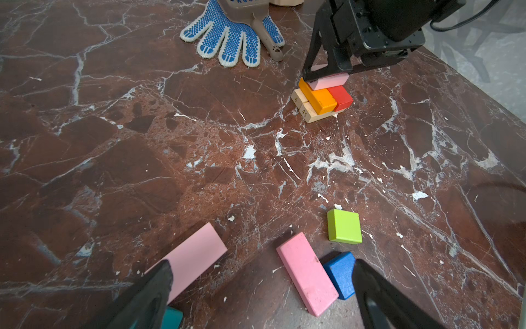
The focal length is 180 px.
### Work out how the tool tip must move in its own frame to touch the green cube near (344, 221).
right by 91 mm, then down by 55 mm, then forward by 91 mm

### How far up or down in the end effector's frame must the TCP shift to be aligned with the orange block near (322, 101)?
up by 45 mm

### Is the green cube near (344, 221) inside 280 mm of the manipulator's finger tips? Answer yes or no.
yes

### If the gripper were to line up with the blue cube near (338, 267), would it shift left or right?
right

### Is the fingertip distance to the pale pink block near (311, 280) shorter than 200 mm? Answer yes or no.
yes

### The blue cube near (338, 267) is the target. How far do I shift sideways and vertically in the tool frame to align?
right by 76 mm, then down by 77 mm

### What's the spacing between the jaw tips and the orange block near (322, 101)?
about 224 mm

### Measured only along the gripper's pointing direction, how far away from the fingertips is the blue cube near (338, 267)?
about 55 mm

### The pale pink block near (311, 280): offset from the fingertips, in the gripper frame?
right by 47 mm, then down by 78 mm, then forward by 45 mm

